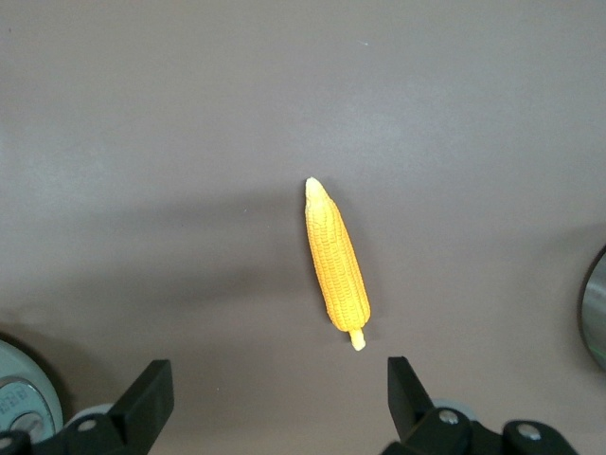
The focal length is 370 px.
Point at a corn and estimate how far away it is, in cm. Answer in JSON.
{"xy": [337, 270], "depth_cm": 41.2}
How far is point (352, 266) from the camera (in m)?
0.417
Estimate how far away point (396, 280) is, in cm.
45.1
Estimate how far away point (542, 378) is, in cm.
46.6
